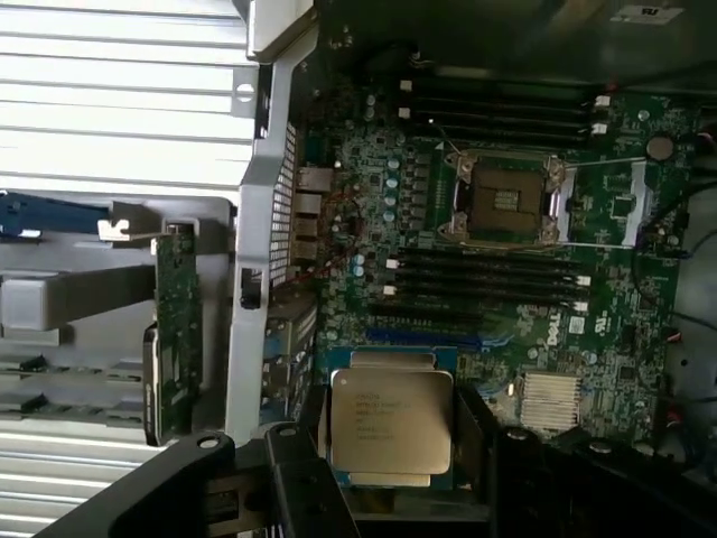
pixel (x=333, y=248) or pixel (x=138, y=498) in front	Pixel (x=138, y=498)
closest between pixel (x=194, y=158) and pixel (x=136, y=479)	Pixel (x=136, y=479)
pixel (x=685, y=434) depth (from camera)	36.5 centimetres
